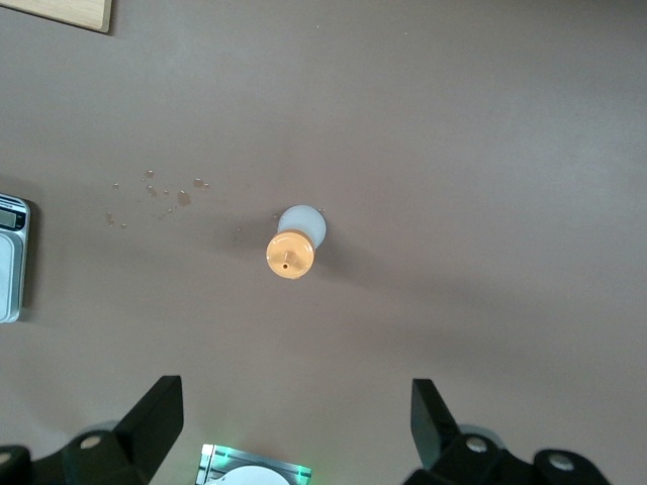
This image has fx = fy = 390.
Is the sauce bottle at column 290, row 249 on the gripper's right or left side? Pretty sure it's left.
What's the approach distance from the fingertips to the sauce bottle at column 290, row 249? Roughly 27.2 centimeters ahead of the tips.
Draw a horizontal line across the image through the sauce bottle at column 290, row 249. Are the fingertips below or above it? In the image, the fingertips are below the sauce bottle at column 290, row 249.
